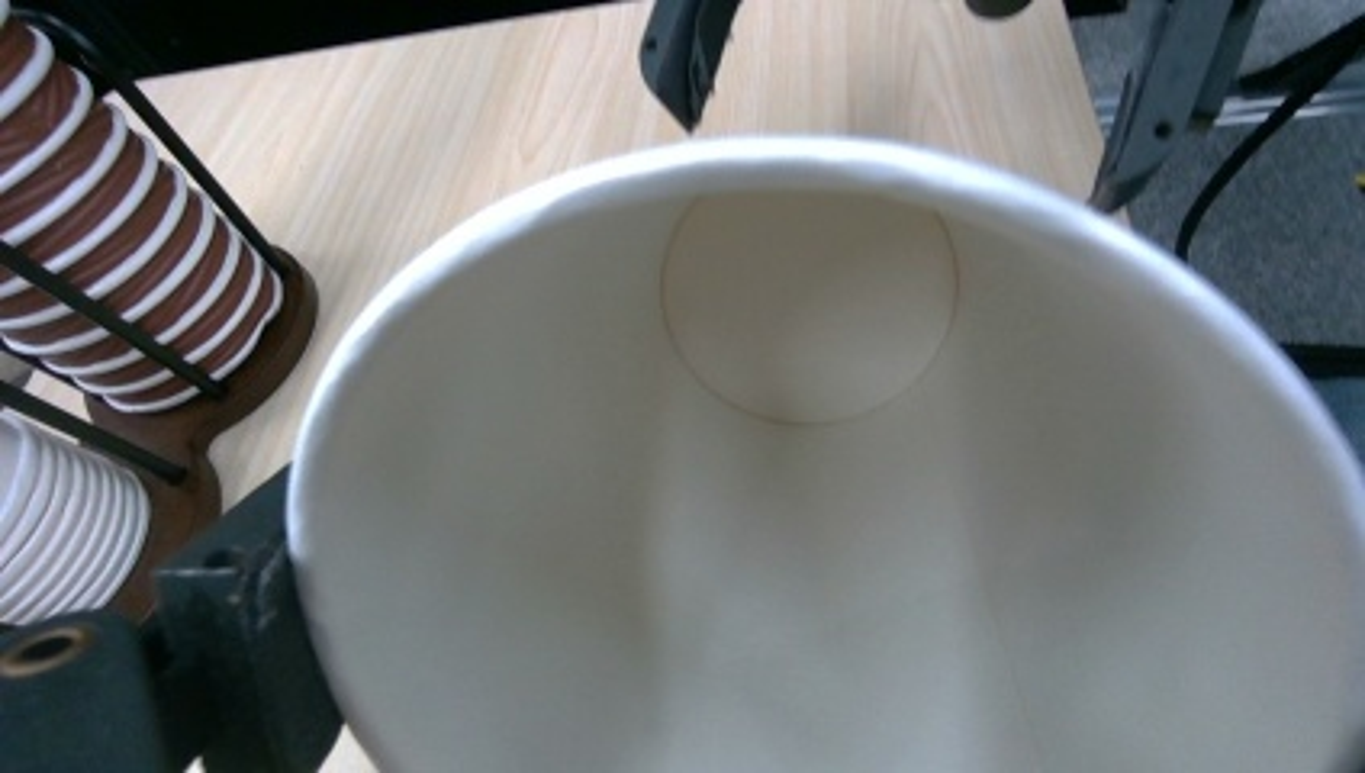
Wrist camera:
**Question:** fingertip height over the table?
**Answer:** 0.114 metres

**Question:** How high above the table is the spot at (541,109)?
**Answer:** 0.000 metres

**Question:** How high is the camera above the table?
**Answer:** 0.215 metres

